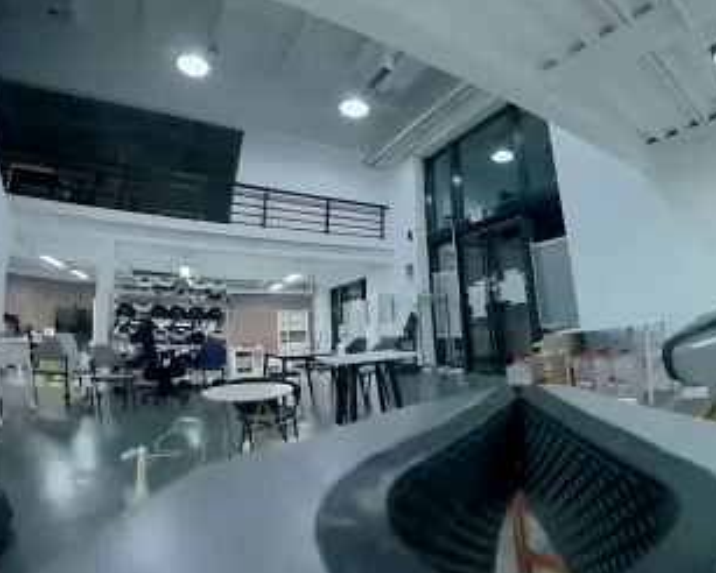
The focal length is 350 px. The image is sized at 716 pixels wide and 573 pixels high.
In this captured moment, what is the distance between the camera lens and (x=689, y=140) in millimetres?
2197

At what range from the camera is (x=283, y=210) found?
24.367 feet

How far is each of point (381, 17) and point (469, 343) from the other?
18.527 ft

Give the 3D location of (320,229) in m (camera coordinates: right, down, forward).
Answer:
(-0.801, -1.171, 7.678)

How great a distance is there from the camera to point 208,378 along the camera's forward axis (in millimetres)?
6437

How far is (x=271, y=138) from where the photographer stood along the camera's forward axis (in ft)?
24.524

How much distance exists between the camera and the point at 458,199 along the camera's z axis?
21.221 feet

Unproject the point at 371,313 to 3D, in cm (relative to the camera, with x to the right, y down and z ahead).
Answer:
(28.6, 57.4, 785.3)

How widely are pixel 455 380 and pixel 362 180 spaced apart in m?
4.972

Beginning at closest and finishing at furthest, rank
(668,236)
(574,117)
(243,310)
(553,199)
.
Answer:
(574,117) → (668,236) → (553,199) → (243,310)

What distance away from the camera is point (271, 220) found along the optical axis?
24.236 feet

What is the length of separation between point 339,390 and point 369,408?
4.549 feet

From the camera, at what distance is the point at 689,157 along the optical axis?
2.276m

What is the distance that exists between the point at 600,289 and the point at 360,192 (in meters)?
5.930

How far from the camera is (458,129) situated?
614.4 cm

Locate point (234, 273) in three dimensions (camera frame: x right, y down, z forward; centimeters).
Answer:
(-283.6, -24.2, 862.7)

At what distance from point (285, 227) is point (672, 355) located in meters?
7.573

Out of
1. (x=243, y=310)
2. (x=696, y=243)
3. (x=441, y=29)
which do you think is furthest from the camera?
(x=243, y=310)

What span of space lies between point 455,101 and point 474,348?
4503mm

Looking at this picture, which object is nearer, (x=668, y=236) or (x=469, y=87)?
(x=668, y=236)

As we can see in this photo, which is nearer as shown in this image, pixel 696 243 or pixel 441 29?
pixel 441 29

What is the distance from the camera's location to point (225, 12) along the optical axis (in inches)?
214.04

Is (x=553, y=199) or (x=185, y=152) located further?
(x=185, y=152)
